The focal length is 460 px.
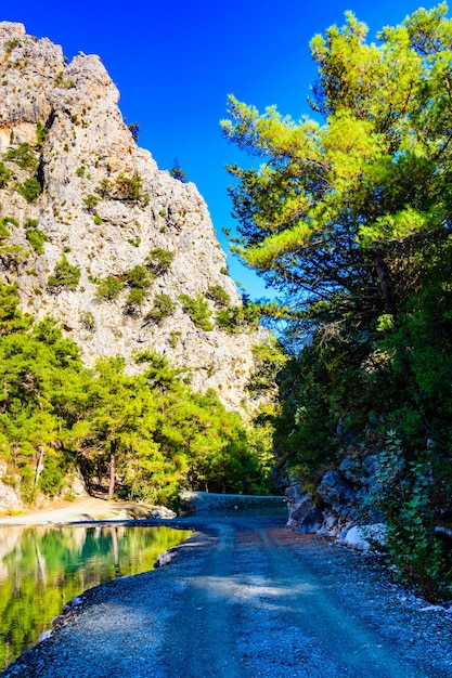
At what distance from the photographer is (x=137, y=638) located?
18.6 ft

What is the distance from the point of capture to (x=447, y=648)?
473 centimetres

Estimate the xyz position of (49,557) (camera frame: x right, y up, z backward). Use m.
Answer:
(-6.42, -7.94, -16.69)

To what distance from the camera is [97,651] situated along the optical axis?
17.5 ft

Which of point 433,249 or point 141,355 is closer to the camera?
point 433,249

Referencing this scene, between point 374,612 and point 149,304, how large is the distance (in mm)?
74248

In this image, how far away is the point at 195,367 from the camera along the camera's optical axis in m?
75.8

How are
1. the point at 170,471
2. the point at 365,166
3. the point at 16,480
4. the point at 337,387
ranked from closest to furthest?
1. the point at 365,166
2. the point at 337,387
3. the point at 16,480
4. the point at 170,471

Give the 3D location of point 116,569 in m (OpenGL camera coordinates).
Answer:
(-3.36, -7.08, -14.11)

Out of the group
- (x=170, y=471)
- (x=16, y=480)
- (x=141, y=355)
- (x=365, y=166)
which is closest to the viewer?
(x=365, y=166)

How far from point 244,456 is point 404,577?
2006 inches

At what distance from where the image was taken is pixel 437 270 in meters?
9.09

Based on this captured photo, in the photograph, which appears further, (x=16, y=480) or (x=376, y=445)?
(x=16, y=480)

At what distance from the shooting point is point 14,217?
7331 centimetres

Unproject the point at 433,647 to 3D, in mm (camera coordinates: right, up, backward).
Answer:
(2150, -3203, -4770)

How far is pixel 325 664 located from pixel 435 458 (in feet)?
14.1

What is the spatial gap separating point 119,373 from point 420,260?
4221cm

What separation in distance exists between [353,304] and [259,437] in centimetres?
5319

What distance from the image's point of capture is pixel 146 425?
43.0 meters

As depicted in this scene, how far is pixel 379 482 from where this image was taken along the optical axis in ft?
27.0

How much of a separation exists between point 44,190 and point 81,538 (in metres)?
68.1

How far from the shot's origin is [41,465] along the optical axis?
125ft
